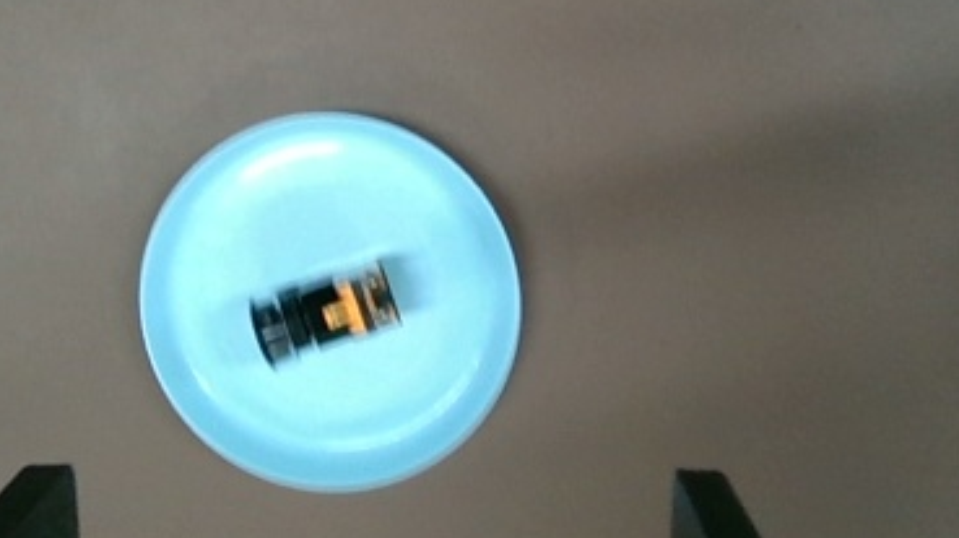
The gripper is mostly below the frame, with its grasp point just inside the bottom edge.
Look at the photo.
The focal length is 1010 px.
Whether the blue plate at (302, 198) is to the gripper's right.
no

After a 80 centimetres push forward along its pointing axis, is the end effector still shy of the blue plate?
no

